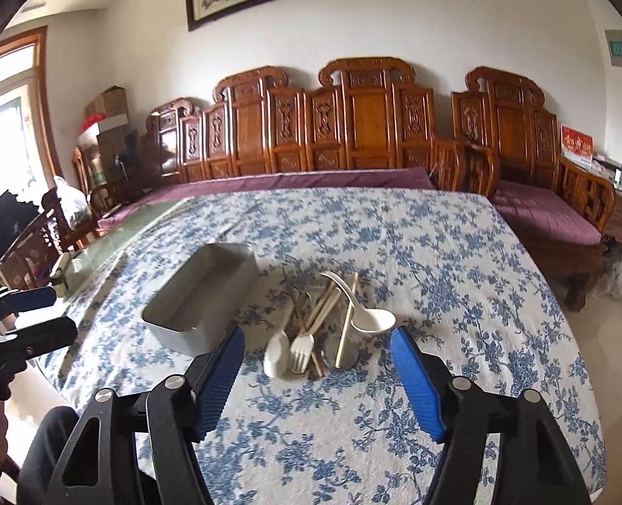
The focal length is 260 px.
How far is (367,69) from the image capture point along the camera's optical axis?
1.127 m

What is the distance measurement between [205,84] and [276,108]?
604 mm

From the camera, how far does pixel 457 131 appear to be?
1.116 m

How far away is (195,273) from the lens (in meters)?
0.452

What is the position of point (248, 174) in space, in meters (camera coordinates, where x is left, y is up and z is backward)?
(0.388, 0.484, -1.537)

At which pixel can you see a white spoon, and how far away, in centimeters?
(277, 352), 29.1 centimeters

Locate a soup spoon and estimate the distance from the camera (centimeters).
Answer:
(373,320), 33.5 centimeters

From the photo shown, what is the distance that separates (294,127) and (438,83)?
85.4 centimetres

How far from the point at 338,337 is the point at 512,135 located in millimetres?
1464

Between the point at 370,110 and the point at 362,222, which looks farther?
the point at 370,110

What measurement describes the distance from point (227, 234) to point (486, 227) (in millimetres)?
621

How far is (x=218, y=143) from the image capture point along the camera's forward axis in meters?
1.519

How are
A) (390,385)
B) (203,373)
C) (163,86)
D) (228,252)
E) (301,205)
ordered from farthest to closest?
1. (163,86)
2. (301,205)
3. (228,252)
4. (390,385)
5. (203,373)

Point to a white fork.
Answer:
(302,348)

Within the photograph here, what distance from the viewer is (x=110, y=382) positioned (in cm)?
27.2

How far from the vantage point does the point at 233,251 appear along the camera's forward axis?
18.44 inches

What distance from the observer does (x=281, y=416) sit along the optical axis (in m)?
0.239

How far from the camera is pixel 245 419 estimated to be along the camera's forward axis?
0.237m

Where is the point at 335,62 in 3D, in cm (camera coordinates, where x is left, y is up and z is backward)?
(-12.3, 104.1, -114.8)

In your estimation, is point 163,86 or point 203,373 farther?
point 163,86
